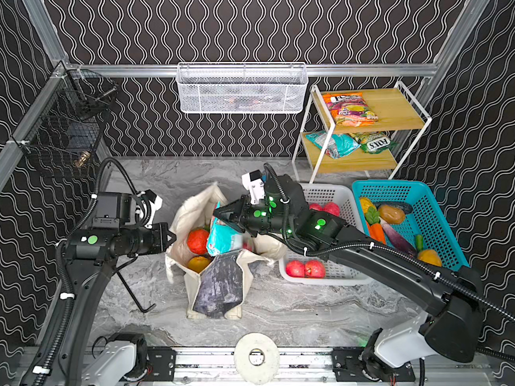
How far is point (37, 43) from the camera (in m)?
0.838
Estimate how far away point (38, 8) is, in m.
0.794
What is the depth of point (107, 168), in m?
1.236
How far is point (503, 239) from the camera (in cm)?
71.1
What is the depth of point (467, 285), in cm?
45.5
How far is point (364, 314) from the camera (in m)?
0.846
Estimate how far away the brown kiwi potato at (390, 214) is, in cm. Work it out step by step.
Opposite edges: (378, 206), (403, 222)
Real size ≈ 9.6 cm
Size in pixels = √((403 − 378)² + (222 − 206)²) = 30 px
Focal length ≈ 290 px
Distance = focal length × real size ÷ size in pixels = 290 × 9.6 ÷ 30 = 92.8 cm
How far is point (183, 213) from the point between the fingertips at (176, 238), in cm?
6.9
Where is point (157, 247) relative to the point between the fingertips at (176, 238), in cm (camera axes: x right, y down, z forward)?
-2.1, 0.3, -10.4
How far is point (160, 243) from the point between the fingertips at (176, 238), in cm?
10.9
